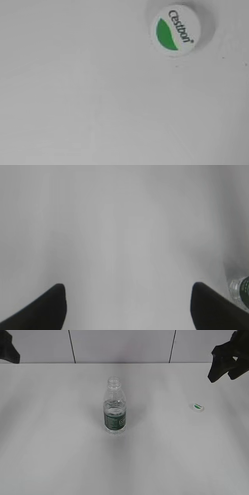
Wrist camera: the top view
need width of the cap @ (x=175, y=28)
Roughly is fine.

3 centimeters

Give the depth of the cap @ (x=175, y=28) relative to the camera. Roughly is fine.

24 centimeters

